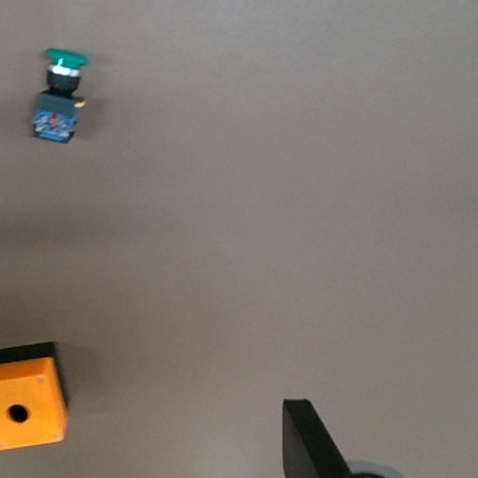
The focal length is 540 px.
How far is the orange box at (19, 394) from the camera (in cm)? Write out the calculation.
True size ≈ 9.6 cm
Edge pixels: (12, 348), (27, 444)
Apparent size = √((27 - 12)² + (444 - 348)²) = 97 px
Depth = focal length · true size / apparent size = 540 · 9.6 / 97 = 53.4 cm
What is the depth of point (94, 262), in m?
0.55
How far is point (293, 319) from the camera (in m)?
0.57
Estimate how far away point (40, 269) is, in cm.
54.5
